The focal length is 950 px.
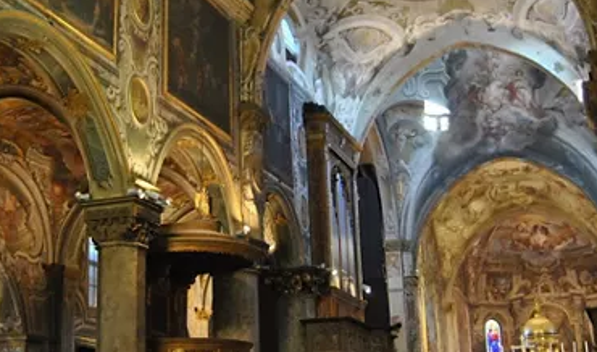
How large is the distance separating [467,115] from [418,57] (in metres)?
7.26

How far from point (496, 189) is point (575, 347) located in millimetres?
10139

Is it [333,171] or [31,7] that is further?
[333,171]

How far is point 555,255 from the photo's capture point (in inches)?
1928

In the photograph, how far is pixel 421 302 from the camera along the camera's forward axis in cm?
3891

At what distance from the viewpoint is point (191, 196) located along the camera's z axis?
21822 mm

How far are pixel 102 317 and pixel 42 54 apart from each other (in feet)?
14.8

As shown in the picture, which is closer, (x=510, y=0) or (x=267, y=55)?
(x=267, y=55)

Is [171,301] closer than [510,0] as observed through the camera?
Yes

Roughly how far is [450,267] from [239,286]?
2686cm

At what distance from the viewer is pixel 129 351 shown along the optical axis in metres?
15.4

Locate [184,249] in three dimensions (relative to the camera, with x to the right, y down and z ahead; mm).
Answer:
(-2041, 1316, 17049)

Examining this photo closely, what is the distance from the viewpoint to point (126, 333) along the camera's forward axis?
1544 cm

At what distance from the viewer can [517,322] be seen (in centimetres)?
4924

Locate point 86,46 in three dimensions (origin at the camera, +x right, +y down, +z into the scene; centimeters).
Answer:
(-339, -208, 1502)

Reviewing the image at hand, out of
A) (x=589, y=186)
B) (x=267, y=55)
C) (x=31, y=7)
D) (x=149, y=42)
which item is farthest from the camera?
(x=589, y=186)

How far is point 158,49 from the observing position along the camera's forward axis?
17.6 metres

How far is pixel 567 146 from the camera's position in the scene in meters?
36.8

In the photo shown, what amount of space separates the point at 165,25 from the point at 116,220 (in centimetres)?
424

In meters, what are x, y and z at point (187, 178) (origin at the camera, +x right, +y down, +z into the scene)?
(-2.41, 0.05, 20.70)

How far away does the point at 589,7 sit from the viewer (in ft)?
64.2

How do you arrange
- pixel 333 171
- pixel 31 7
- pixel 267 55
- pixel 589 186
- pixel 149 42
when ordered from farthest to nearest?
1. pixel 589 186
2. pixel 333 171
3. pixel 267 55
4. pixel 149 42
5. pixel 31 7

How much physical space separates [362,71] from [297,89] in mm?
4012
